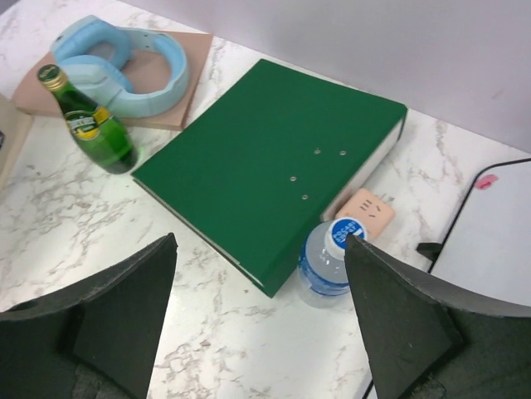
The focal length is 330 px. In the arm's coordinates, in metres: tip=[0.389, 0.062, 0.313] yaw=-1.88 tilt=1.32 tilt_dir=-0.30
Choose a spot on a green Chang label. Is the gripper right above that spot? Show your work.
Green Chang label: pixel (81, 124)
Where the gripper would land: (269, 319)
Error right in the image ~ -0.233 m
Error up in the image ~ 0.221 m
Image right, in the arm's axes = (cos(yaw), sin(yaw)) = (cos(-1.88), sin(-1.88)) = (-0.304, -0.953)
Image up, in the arm's axes = (-sin(yaw), cos(yaw)) = (0.953, -0.304)
Move = error right * image right + error up * image up = -0.233 * (-0.304, -0.953) + 0.221 * (0.953, -0.304) = (0.281, 0.155) m
Goal = tip + move = (0.389, 0.062) + (0.281, 0.155) = (0.670, 0.217) m
Distance to move = sqrt(0.281**2 + 0.155**2) = 0.321 m
Lined up (within 0.02 m)? 0.321 >= 0.02, so no
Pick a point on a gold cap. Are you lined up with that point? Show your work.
Gold cap: pixel (51, 75)
Where the gripper would land: (269, 319)
Error right in the image ~ -0.236 m
Error up in the image ~ 0.235 m
Image right, in the arm's axes = (cos(yaw), sin(yaw)) = (cos(-1.88), sin(-1.88)) = (-0.304, -0.953)
Image up, in the arm's axes = (-sin(yaw), cos(yaw)) = (0.953, -0.304)
Move = error right * image right + error up * image up = -0.236 * (-0.304, -0.953) + 0.235 * (0.953, -0.304) = (0.296, 0.153) m
Goal = tip + move = (0.389, 0.062) + (0.296, 0.153) = (0.685, 0.215) m
Distance to move = sqrt(0.296**2 + 0.153**2) = 0.333 m
Lined up (within 0.02 m)? 0.333 >= 0.02, so no
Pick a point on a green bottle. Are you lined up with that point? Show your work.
Green bottle: pixel (98, 132)
Where the gripper would land: (269, 319)
Error right in the image ~ -0.222 m
Error up in the image ~ 0.223 m
Image right, in the arm's axes = (cos(yaw), sin(yaw)) = (cos(-1.88), sin(-1.88)) = (-0.304, -0.953)
Image up, in the arm's axes = (-sin(yaw), cos(yaw)) = (0.953, -0.304)
Move = error right * image right + error up * image up = -0.222 * (-0.304, -0.953) + 0.223 * (0.953, -0.304) = (0.280, 0.144) m
Goal = tip + move = (0.389, 0.062) + (0.280, 0.144) = (0.669, 0.206) m
Distance to move = sqrt(0.280**2 + 0.144**2) = 0.315 m
Lined up (within 0.02 m)? 0.315 >= 0.02, so no
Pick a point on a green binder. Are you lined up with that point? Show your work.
Green binder: pixel (292, 140)
Where the gripper would land: (269, 319)
Error right in the image ~ 0.036 m
Error up in the image ~ 0.233 m
Image right, in the arm's axes = (cos(yaw), sin(yaw)) = (cos(-1.88), sin(-1.88)) = (-0.304, -0.953)
Image up, in the arm's axes = (-sin(yaw), cos(yaw)) = (0.953, -0.304)
Move = error right * image right + error up * image up = 0.036 * (-0.304, -0.953) + 0.233 * (0.953, -0.304) = (0.211, -0.105) m
Goal = tip + move = (0.389, 0.062) + (0.211, -0.105) = (0.600, -0.043) m
Distance to move = sqrt(0.211**2 + (-0.105)**2) = 0.236 m
Lined up (within 0.02 m)? 0.236 >= 0.02, so no
